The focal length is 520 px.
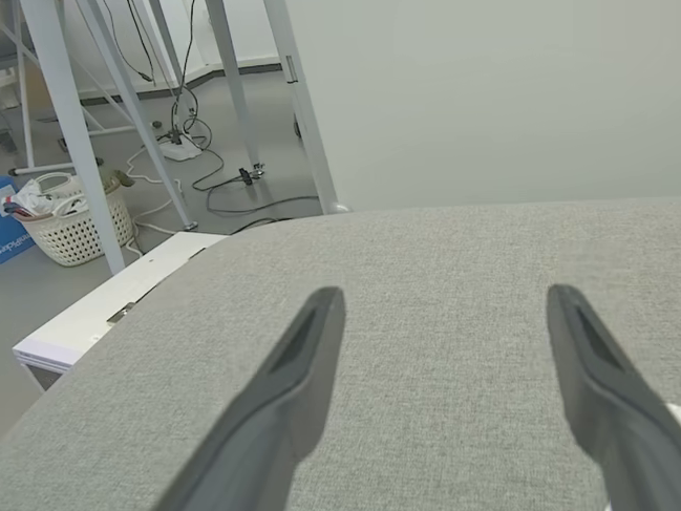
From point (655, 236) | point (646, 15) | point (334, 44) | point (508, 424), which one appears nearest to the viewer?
point (508, 424)

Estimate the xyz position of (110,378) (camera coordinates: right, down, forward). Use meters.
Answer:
(-0.142, 0.077, 0.343)

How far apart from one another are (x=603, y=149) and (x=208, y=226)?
110.3 cm

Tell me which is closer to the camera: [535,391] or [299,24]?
[535,391]

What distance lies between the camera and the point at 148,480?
256 millimetres

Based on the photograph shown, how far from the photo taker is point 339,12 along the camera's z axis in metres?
0.610

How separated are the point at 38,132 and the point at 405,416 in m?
2.712

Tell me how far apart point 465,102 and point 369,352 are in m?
0.425

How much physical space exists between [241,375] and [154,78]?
286.7 centimetres

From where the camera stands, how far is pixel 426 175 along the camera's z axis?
685 millimetres

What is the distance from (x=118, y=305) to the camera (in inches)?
31.79

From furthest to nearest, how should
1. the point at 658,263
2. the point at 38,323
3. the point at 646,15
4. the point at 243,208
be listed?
the point at 243,208, the point at 38,323, the point at 646,15, the point at 658,263

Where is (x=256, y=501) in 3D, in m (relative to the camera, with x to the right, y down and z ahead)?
(-0.011, 0.032, 0.068)

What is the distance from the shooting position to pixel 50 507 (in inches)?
10.26

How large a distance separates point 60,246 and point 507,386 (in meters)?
1.364

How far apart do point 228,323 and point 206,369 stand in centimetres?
4.3

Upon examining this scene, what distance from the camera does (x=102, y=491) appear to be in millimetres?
260

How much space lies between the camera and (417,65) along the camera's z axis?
23.93 inches

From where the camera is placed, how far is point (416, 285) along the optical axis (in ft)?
1.078

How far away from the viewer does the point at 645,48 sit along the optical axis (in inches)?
19.58

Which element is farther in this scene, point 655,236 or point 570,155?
point 570,155

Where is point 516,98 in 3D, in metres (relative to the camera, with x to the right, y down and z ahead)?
(0.207, -0.186, 0.581)

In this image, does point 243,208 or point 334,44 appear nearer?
point 334,44
